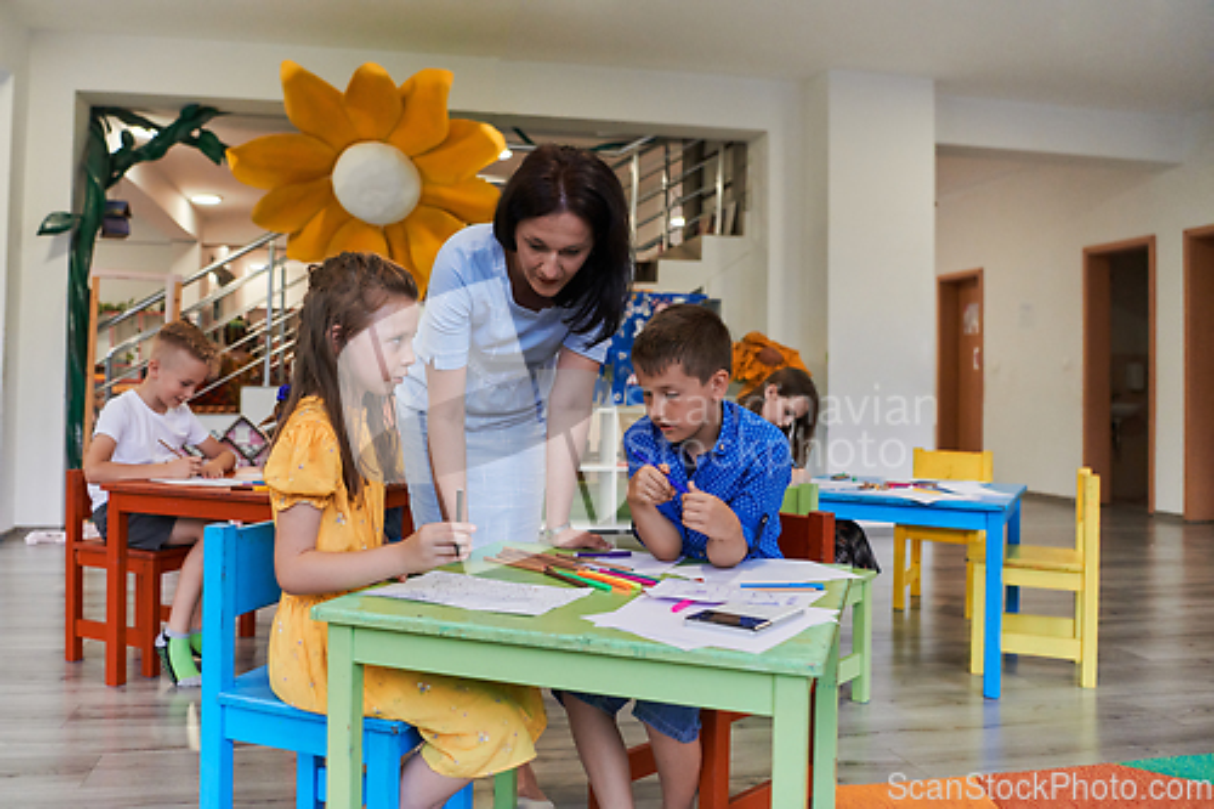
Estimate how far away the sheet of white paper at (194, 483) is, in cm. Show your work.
Opposite edges: (151, 482), (248, 482)
Physical size across the view ≈ 25.4 cm
Size in the image = 248 - 151 = 97 px
Focal length ≈ 900 px
Depth = focal length × physical size / size in the image = 900 × 25.4 / 97 = 235.7 cm
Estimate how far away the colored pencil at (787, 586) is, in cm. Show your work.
Opposite edges: (739, 586), (824, 586)
Physical size across the view ≈ 11.0 cm
Size in the image = 824 - 739 = 85 px
Depth = focal length × physical size / size in the image = 900 × 11.0 / 85 = 116.5 cm
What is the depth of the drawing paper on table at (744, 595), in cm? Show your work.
Opposite edges: (645, 588), (815, 601)
Physical size across the view ≈ 20.4 cm
Size in the image = √((815 - 645)² + (601 - 588)²) = 170 px
Depth = focal length × physical size / size in the image = 900 × 20.4 / 170 = 108.0 cm
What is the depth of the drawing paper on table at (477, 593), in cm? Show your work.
Opposite edges: (362, 592), (591, 589)
Physical size across the view ≈ 26.5 cm
Size in the image = √((591 - 362)² + (592 - 589)²) = 229 px
Depth = focal length × physical size / size in the image = 900 × 26.5 / 229 = 104.1 cm
